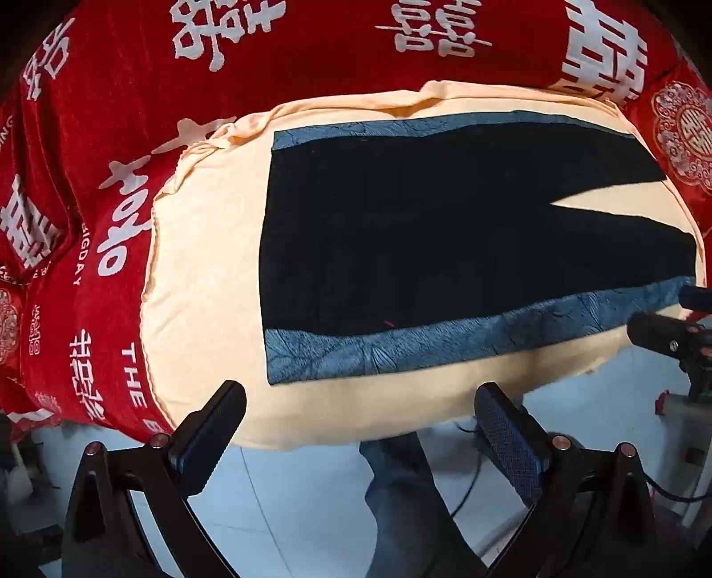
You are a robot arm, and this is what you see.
The distance between the lens and the spot at pixel [458, 434] is 29 in.
The spot at pixel [142, 318] has a depth from the camera of 12 in.
The Euclidean distance from the spot at pixel [142, 318] to the spot at pixel [414, 153] measures 18 in.
The camera sees the spot at pixel [202, 127] at a depth of 14 in.
The spot at pixel [414, 153] lies at roughly 13 in from the camera.
From the camera's viewpoint, the closer of the spot at pixel [265, 232] and the spot at pixel [235, 136] is the spot at pixel [265, 232].
The spot at pixel [181, 330] has a depth from the camera of 12 in.
